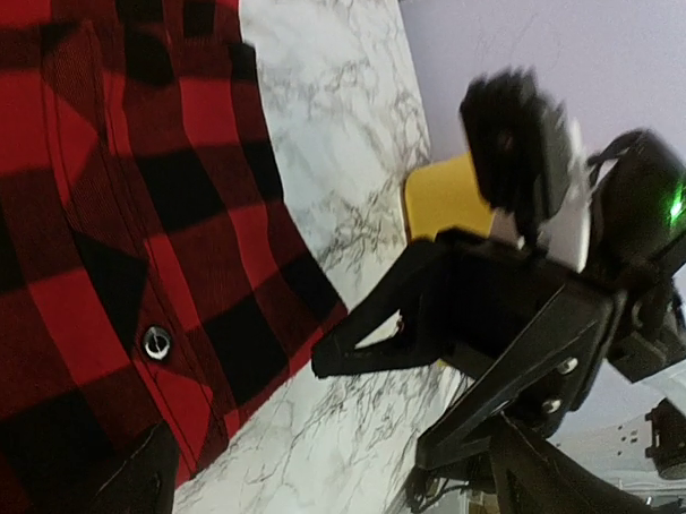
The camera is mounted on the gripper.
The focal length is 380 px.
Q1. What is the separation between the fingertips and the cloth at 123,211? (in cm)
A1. The fingertips are 11.4 centimetres from the cloth at 123,211.

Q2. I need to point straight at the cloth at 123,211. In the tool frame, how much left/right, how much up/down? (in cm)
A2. To line the gripper up with the cloth at 123,211 in its own frame, it should move 8.2 centimetres left and 4.5 centimetres up.

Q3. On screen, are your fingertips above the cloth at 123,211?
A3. No.

